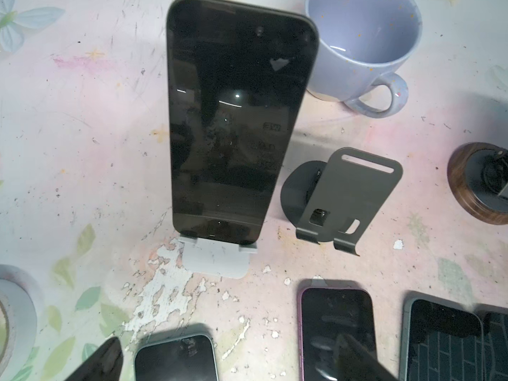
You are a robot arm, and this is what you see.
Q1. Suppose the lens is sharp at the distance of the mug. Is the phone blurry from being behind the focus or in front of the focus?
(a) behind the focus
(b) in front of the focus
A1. b

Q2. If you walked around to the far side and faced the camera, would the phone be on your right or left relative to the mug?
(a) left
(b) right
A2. b

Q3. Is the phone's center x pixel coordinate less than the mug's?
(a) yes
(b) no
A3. a

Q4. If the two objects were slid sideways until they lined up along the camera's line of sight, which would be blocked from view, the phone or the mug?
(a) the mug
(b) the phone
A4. a

